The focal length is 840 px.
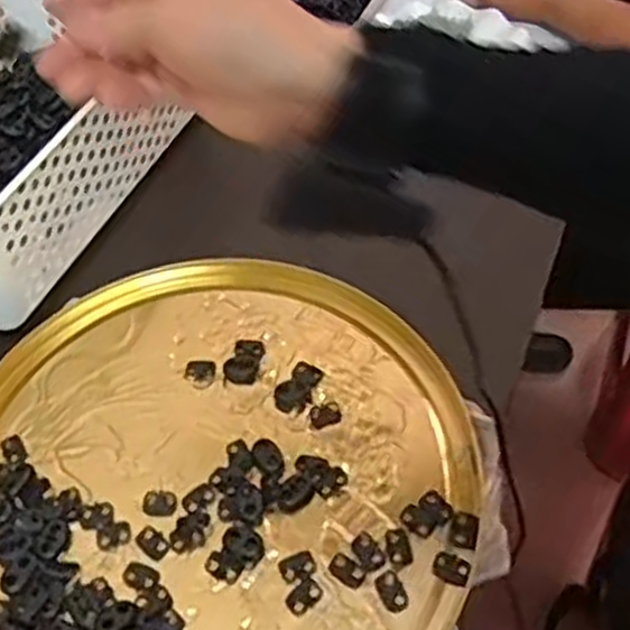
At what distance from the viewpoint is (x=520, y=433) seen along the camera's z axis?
1.32m

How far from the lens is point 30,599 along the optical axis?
43.8 centimetres

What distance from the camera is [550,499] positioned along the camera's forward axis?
127.7cm

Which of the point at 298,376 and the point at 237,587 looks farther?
the point at 298,376

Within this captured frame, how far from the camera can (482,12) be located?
2.963 feet

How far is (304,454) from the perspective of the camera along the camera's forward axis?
1.592 feet

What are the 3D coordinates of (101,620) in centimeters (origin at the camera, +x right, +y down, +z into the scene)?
(-10.5, 14.8, 43.0)

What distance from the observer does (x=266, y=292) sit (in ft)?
1.84

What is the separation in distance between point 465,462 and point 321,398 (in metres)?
0.09

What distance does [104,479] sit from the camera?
0.48 metres

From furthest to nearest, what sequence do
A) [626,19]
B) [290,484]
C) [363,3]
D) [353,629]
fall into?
1. [363,3]
2. [626,19]
3. [290,484]
4. [353,629]

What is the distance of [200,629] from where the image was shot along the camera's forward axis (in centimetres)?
43.2

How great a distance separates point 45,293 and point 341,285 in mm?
200

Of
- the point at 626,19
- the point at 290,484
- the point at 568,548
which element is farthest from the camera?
the point at 568,548

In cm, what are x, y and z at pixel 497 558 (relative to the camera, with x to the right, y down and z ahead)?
(10.6, 14.1, 52.3)

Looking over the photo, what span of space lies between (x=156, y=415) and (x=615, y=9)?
2.037 feet

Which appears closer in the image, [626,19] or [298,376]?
[298,376]

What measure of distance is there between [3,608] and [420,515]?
21.8cm

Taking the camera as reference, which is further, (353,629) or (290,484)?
(290,484)

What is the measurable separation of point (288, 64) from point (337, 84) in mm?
22

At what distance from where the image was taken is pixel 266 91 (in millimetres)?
338

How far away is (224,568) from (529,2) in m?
0.70

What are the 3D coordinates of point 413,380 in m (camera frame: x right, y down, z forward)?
(0.058, 0.038, 0.515)
